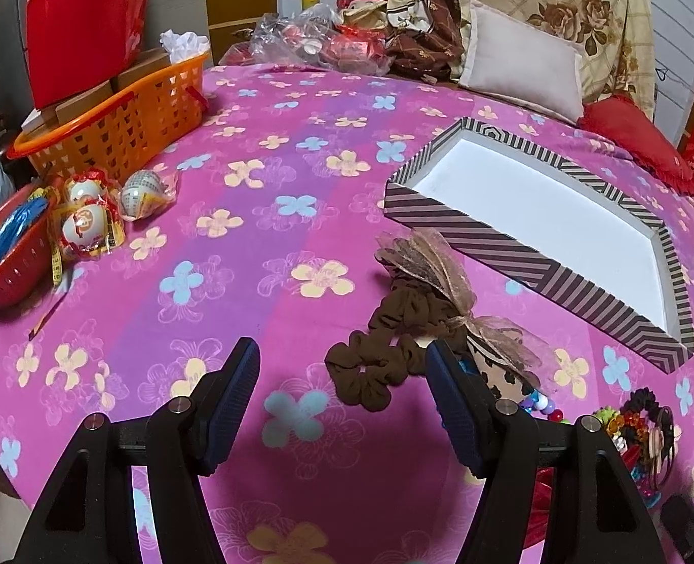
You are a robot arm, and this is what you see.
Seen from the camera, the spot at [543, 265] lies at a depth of 198 mm.
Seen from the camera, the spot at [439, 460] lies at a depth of 146 mm.
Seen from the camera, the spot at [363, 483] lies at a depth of 139 mm.
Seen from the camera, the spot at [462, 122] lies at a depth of 357 mm.
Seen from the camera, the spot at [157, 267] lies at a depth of 227 mm.
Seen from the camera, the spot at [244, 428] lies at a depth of 155 mm.
